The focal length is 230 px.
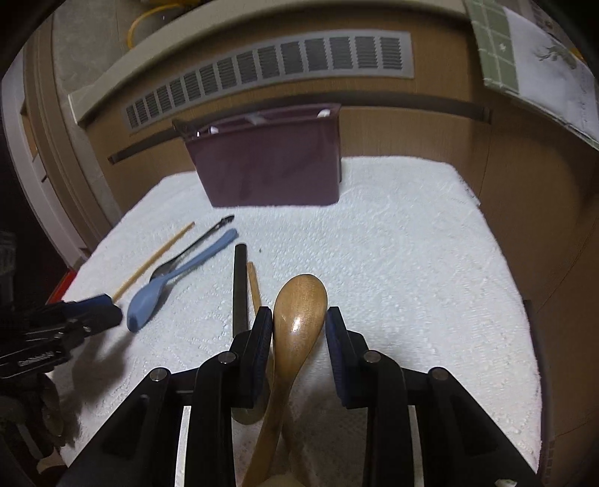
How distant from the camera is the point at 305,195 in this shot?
260 millimetres

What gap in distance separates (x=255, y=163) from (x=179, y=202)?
183mm

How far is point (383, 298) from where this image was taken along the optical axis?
0.164 meters

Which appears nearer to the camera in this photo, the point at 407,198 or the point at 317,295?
the point at 317,295

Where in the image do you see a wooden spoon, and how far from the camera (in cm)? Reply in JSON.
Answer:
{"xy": [299, 310], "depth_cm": 12.0}

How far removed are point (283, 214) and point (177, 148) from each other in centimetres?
33.4

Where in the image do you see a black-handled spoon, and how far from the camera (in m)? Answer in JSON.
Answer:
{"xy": [239, 288], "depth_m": 0.190}

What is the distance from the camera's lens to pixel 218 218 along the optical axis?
0.931ft

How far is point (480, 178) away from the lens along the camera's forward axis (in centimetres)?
31.4

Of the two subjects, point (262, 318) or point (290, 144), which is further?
point (290, 144)

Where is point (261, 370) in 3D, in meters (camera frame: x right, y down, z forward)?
(-0.014, 0.045, 0.080)

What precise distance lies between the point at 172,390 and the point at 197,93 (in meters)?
0.447

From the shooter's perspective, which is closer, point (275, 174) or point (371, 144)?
point (275, 174)

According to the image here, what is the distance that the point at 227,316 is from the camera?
17.4 cm

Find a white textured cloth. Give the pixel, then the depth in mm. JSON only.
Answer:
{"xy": [411, 262], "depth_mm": 183}

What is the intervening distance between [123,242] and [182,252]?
0.158m

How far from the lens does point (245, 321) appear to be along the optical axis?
16.6 centimetres

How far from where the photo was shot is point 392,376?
0.066 metres

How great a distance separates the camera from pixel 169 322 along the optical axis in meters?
0.176

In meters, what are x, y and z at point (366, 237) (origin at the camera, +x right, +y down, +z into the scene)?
(0.065, -0.016, 0.214)
